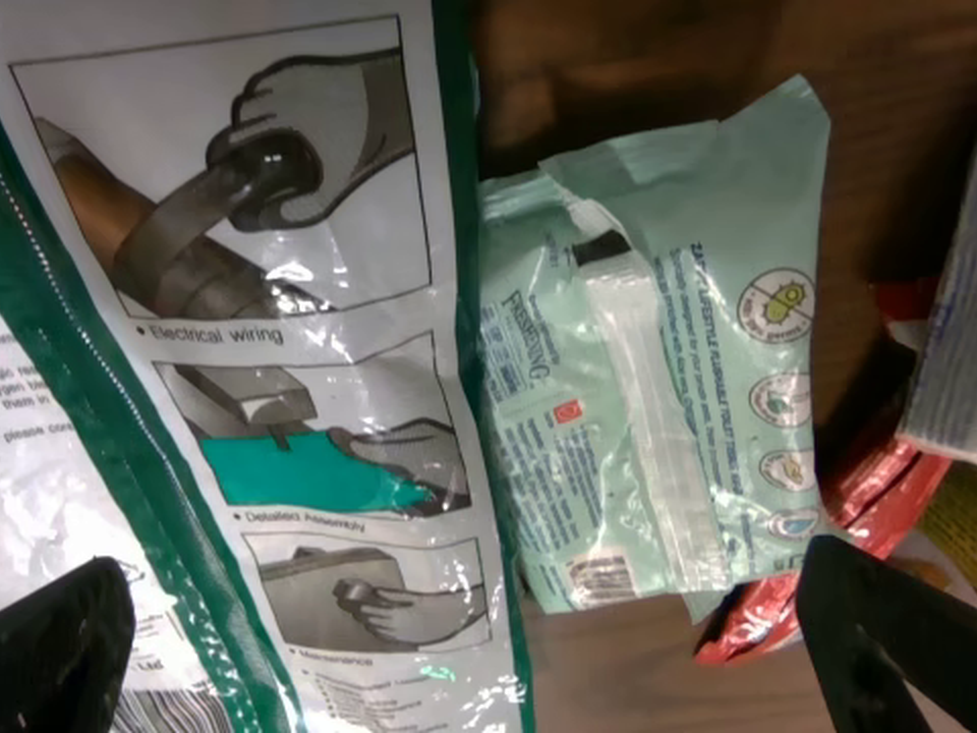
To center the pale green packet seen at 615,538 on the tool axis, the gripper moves 4 centimeters right and 3 centimeters down.
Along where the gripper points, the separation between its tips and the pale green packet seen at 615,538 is 5 centimeters.
